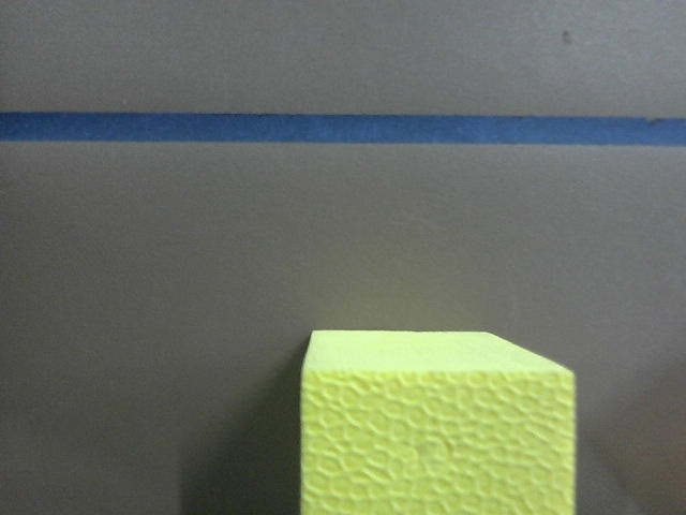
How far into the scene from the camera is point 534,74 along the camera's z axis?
17.3cm

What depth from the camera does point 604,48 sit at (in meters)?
0.173

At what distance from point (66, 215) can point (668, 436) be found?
0.220 metres

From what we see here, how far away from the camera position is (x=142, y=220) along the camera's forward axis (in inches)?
6.65

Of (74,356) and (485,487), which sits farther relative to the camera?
(74,356)

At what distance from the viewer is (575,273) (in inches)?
6.78

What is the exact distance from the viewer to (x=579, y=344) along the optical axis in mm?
172

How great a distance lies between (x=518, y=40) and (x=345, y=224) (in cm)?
8.8

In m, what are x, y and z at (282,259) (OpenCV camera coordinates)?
(-0.021, 0.000, 0.170)

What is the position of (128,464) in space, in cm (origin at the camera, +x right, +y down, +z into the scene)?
(-7.3, 6.9, 16.8)

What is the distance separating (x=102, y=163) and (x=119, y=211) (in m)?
0.017

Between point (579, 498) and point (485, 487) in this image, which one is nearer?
point (485, 487)

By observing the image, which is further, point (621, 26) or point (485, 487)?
point (621, 26)

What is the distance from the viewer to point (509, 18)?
17.3cm

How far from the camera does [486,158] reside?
0.172 m

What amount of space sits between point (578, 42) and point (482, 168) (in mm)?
56

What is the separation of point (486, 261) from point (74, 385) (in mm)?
146

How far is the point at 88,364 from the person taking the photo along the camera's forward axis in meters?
0.168

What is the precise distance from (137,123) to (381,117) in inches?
3.26

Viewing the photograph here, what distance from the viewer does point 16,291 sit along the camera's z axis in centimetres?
16.8

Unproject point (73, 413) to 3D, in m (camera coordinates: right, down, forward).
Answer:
(-0.091, 0.052, 0.168)
